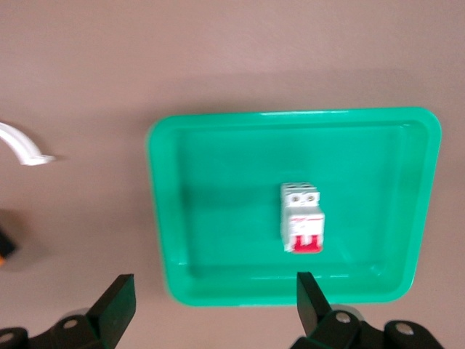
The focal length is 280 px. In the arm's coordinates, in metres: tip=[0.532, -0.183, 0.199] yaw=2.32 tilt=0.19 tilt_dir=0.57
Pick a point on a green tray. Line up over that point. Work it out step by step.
Green tray: pixel (220, 166)
Spot straight below the gripper: (229, 174)
Gap right in the picture ≈ -0.011 m
Gap up in the picture ≈ 0.010 m
Picture right, in the arm's axes = (cos(yaw), sin(yaw)) = (cos(2.32), sin(2.32)) = (-0.681, 0.732)
Picture up, in the arm's axes = (-sin(yaw), cos(yaw)) = (-0.732, -0.681)
Move = gap right × picture right + gap up × picture up = -0.011 × (-0.681, 0.732) + 0.010 × (-0.732, -0.681) = (0.000, -0.015) m
Target = tip + move = (0.532, -0.183) + (0.000, -0.015) = (0.532, -0.198) m
Distance to move = √(0.000² + (-0.015)²) = 0.015 m
Lined up before the move (within 0.02 m)? 0.015 < 0.02, so yes
